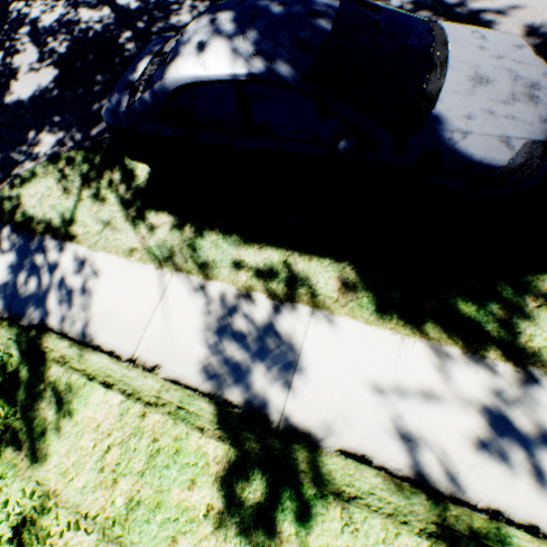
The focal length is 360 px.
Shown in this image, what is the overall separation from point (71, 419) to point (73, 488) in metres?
0.67

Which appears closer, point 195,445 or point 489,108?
point 489,108

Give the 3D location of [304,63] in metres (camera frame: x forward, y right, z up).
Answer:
(3.19, 0.27, 1.90)

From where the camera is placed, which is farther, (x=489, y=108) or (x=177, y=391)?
(x=177, y=391)

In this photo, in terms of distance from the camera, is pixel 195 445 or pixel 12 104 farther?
pixel 12 104

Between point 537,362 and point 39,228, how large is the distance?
6236 mm

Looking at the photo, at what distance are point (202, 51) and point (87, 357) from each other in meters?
3.60

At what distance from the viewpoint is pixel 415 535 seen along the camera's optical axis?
2964 millimetres

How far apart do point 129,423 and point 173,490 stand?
818 millimetres

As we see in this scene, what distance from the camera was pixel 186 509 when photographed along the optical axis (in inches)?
131

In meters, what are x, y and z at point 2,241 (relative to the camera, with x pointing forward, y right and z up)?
(5.23, -4.22, 0.50)

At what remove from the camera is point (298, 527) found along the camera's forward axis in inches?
123

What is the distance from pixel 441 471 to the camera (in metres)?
3.02

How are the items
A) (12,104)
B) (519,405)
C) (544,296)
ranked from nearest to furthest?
(519,405)
(544,296)
(12,104)

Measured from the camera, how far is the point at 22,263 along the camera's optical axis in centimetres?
493

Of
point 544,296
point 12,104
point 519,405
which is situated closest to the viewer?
point 519,405

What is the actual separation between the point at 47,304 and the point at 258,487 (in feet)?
11.3

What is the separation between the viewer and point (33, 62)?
7.65m

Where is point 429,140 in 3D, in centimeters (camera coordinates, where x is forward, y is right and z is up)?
(315, 132, 115)

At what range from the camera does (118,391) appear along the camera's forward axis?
3921 mm

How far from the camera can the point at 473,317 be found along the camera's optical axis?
343 centimetres

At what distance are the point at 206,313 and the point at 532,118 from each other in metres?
3.55

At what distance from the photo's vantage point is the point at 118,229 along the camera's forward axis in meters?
4.81
